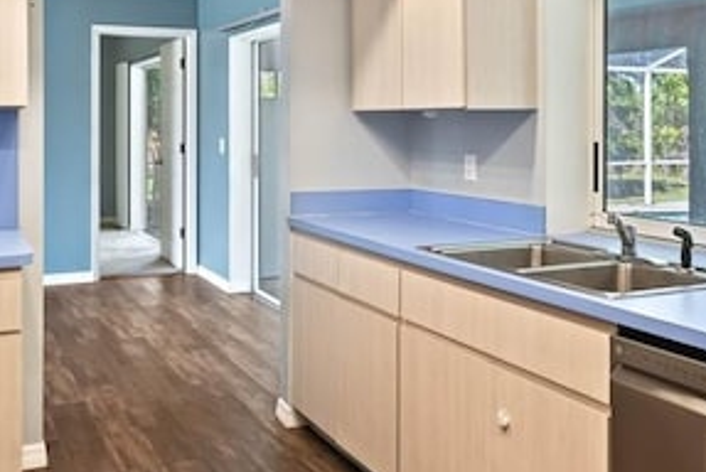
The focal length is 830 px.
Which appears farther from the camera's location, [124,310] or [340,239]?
[124,310]

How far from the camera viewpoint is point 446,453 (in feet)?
8.64

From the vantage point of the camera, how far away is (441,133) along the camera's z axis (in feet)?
11.8

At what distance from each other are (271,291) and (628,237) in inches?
146

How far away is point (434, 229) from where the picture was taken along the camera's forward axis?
323 cm

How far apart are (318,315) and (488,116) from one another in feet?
3.47

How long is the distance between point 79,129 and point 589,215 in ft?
14.2

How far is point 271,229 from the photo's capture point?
5.96m

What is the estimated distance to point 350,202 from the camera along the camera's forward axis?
371 centimetres

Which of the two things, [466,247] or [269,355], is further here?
[269,355]

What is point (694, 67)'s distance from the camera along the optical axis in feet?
8.90

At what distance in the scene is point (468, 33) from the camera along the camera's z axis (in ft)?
9.48

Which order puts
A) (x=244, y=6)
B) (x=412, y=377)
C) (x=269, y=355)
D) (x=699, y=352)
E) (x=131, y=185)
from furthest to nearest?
(x=131, y=185) > (x=244, y=6) > (x=269, y=355) > (x=412, y=377) > (x=699, y=352)

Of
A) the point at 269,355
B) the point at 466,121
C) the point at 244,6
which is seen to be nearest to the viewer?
the point at 466,121

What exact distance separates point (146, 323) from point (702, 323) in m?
4.13

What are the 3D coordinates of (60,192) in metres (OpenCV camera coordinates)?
(-2.24, -0.33, 6.18)

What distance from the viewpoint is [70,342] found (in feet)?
15.9

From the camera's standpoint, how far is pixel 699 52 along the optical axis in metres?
2.69

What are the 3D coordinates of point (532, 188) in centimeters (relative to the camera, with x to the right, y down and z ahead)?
(65, -19, 310)

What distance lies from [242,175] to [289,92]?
2584 mm

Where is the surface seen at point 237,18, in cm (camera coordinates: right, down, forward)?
(-82, -155, 570)

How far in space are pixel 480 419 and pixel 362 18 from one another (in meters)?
1.83
